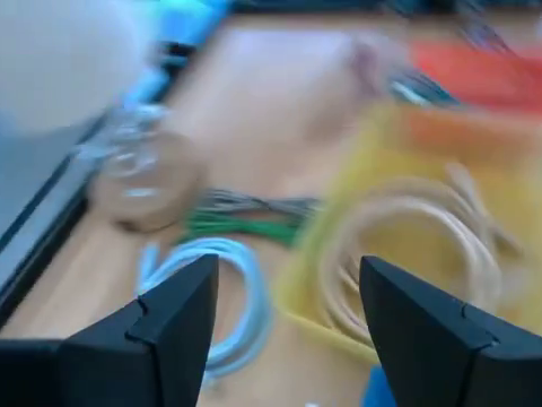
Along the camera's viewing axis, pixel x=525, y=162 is 38 cm out.
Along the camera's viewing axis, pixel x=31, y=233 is 44 cm out.
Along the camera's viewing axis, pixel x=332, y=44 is 59 cm out.
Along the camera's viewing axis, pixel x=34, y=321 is 39 cm out.
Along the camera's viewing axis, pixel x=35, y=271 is 42 cm out.
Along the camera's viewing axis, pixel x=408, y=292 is 8 cm out.
